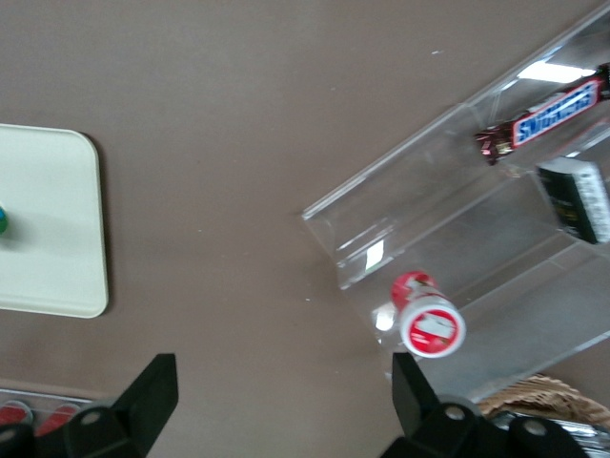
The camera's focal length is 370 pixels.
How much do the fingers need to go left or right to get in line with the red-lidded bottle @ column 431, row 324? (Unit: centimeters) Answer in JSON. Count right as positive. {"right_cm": 11.6}
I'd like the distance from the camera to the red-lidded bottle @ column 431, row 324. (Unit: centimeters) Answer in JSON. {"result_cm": 32.1}
